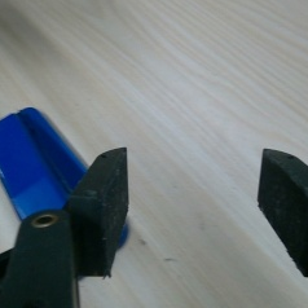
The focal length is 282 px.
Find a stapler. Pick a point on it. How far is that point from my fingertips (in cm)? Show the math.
Where the fingertips would meet: at (192, 169), depth ≈ 11.2 cm
Stapler: at (35, 167), depth ≈ 19.9 cm
Forward = object depth - fingertip depth = 19.9 - 11.2 = 8.7 cm
Right of the fingertips ≈ -10.4 cm
Down from the fingertips ≈ 0.4 cm
Total distance = √(forward² + right² + down²) = √(8.7² + (-10.4)² + 0.4²) = 13.6 cm
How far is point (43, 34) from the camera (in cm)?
27.0
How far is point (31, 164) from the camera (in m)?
0.20
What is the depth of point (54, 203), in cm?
18.7
